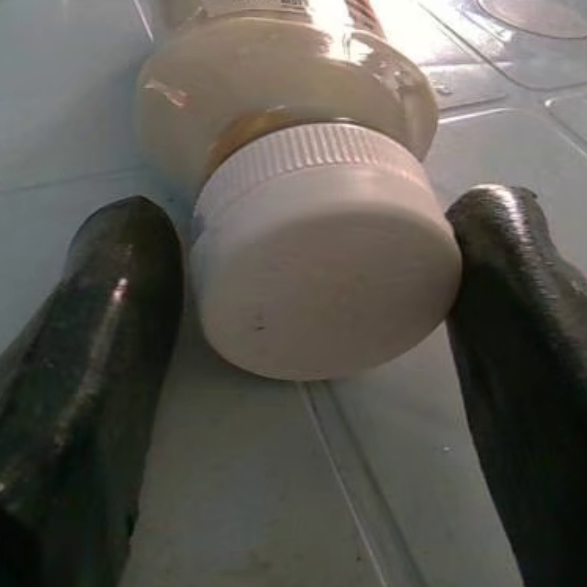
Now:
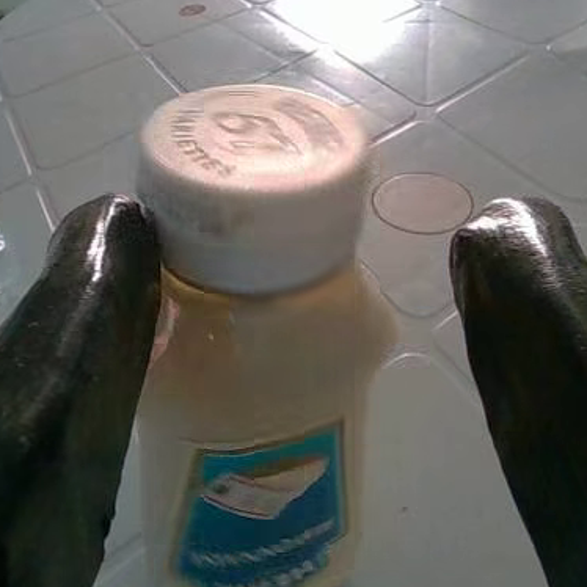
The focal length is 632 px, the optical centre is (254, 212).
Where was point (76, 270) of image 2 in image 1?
on the gripper
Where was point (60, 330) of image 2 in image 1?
on the gripper
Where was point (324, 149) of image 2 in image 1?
moved
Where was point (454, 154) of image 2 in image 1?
out of view
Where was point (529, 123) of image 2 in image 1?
out of view
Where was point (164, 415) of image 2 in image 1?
moved
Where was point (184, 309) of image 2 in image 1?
moved
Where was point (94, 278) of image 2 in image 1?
on the gripper
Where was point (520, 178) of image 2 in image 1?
out of view
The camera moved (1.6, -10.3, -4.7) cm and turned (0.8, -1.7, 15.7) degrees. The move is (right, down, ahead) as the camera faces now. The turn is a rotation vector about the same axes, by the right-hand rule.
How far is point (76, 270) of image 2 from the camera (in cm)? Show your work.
Match in image 1: it moves with the camera, so can't triangulate
Estimated depth: about 7.7 cm
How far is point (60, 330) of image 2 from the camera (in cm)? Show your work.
Match in image 1: it moves with the camera, so can't triangulate
Estimated depth: about 6.7 cm
